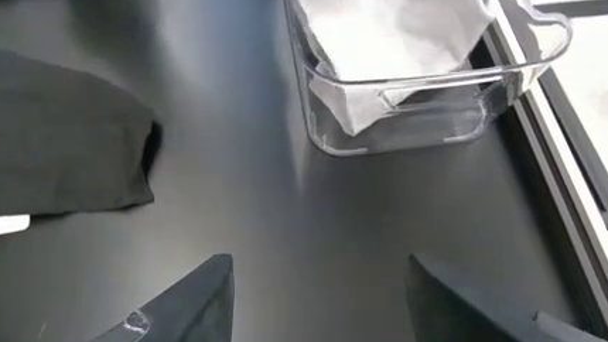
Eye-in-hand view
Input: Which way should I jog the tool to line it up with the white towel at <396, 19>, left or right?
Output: right
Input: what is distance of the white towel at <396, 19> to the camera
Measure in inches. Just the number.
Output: 13.6
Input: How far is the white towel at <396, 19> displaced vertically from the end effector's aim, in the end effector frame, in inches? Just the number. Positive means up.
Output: 2.4
